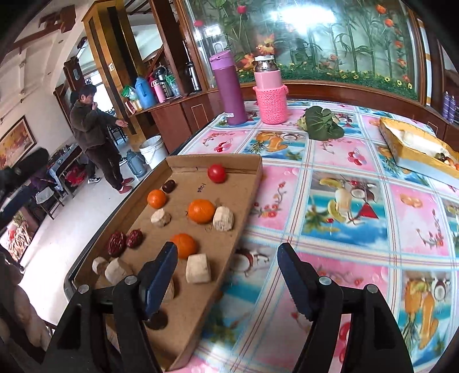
Prompt: Which of the purple flask or the red tomato @ [217, 174] sits with a smaller gap to the image's lower border?
Response: the red tomato

Prompt: Which of the red tomato @ [217, 174] or the purple flask has the larger y coordinate if y increases upward in the image?
Response: the purple flask

